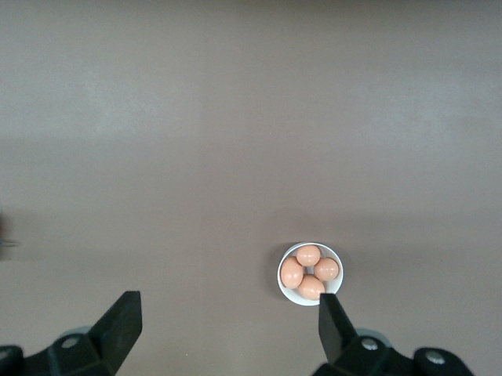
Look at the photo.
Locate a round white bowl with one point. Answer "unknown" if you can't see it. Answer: (290, 296)
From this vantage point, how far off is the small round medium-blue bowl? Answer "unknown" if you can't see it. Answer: unknown
